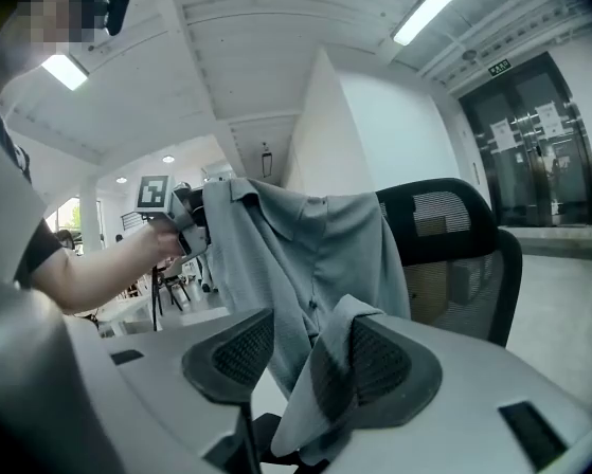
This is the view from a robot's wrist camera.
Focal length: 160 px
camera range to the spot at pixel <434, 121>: 1.24 metres
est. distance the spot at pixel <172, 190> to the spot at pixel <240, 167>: 3.83 metres
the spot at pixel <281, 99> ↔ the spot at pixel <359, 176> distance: 1.72 metres
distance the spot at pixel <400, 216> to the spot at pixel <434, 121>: 2.18 metres
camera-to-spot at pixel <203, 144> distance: 5.78 metres
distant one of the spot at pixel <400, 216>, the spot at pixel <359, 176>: the spot at pixel <359, 176>
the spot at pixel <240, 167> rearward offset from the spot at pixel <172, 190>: 3.31 metres
